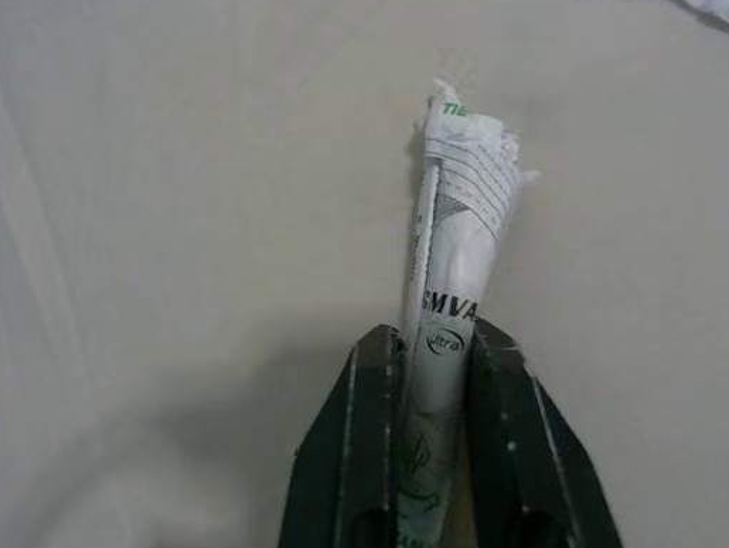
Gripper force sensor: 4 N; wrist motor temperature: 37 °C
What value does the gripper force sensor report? The gripper force sensor reports 4 N.
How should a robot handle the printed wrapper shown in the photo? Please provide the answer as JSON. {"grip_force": "light", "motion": "slow and smooth", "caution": "Avoid squeezing hard, as the thin wrapper may crumple or tear."}
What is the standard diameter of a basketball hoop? A standard basketball hoop has an inside diameter of 18 inches, or about 46 centimetres.
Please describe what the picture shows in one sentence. The picture shows a rolled white wrapper with black and green printing between two dark gripper jaws, above a plain pale surface.
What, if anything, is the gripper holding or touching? The gripper is holding a rolled white wrapper with black and green printing.
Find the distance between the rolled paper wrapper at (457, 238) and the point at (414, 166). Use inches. 1.1 inches
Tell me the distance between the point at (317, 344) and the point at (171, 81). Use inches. 3.5 inches
